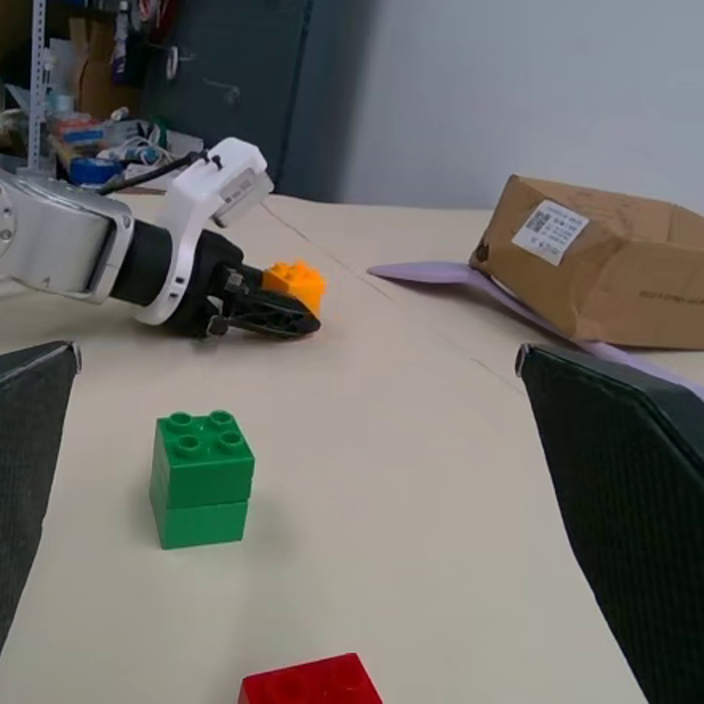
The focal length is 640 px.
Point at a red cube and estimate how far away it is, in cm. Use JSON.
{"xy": [330, 680], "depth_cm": 14.9}
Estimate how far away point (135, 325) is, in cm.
39.9
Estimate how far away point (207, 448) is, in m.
0.226
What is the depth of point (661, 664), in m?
0.067
